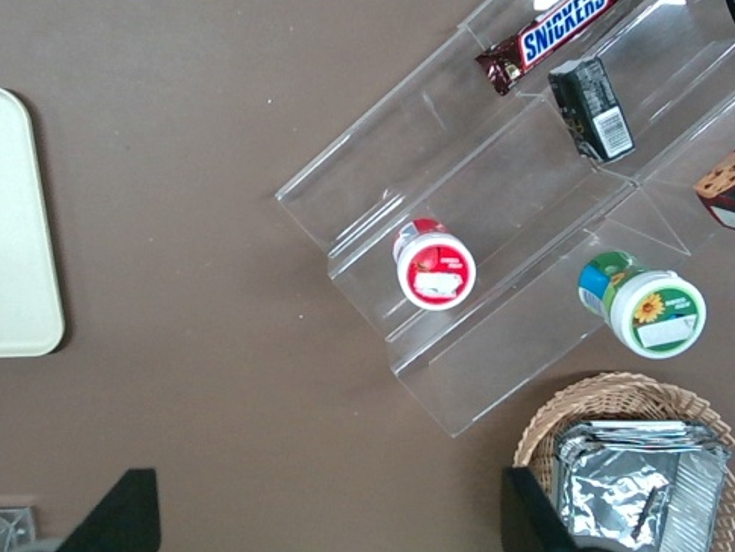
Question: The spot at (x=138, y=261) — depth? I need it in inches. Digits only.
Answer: 23.2

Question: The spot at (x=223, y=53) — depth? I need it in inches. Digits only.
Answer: 21.1

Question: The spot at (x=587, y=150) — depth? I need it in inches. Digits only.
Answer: 18.0

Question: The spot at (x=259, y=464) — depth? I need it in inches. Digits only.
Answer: 25.7

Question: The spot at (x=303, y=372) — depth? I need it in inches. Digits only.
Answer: 24.6

